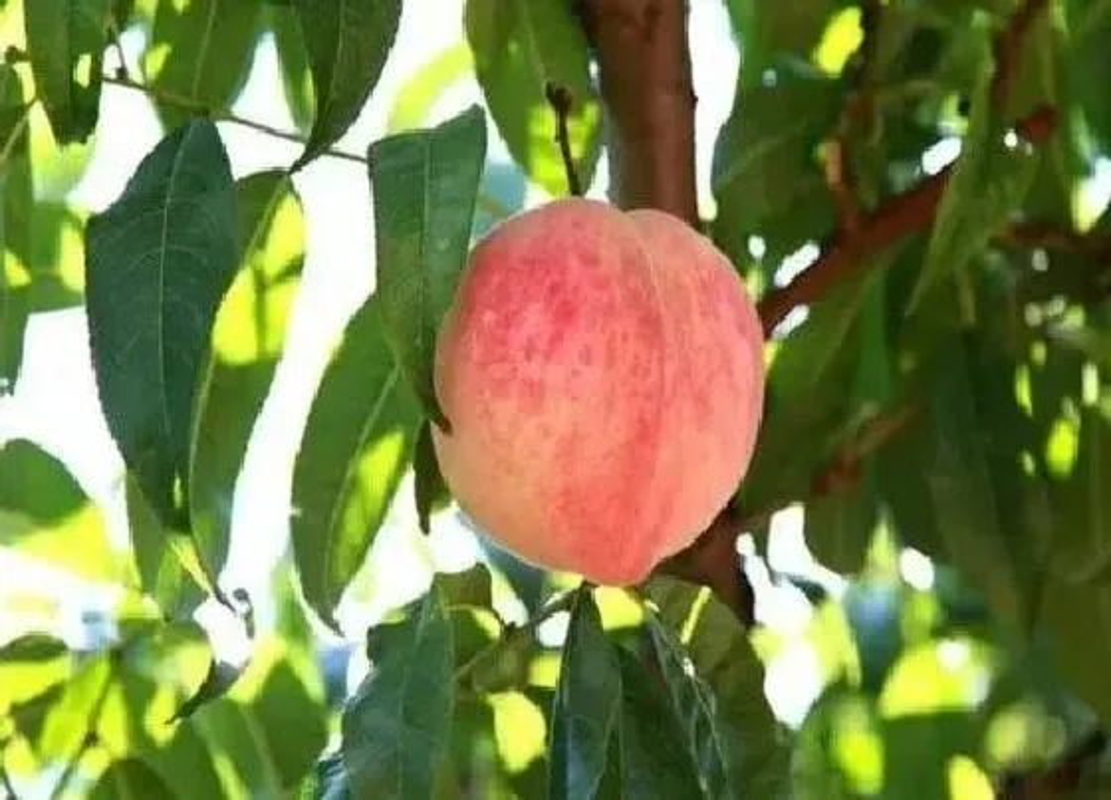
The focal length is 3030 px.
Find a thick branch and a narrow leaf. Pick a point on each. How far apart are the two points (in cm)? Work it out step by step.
Thick branch: pixel (877, 233), depth ~ 76.9 cm
Narrow leaf: pixel (161, 302), depth ~ 57.0 cm
Difference across the image ~ 15.8 cm
Depth difference = 76.9 - 57.0 = 19.9 cm
Distance = sqrt(difference across the image**2 + depth difference**2) = sqrt(15.8**2 + 19.9**2) = 25.4 cm
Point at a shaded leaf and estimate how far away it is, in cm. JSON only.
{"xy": [245, 354], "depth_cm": 67.4}
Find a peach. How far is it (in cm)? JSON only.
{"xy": [596, 386], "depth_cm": 60.3}
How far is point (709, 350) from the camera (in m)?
0.621
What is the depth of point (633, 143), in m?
0.738
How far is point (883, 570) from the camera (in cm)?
87.4
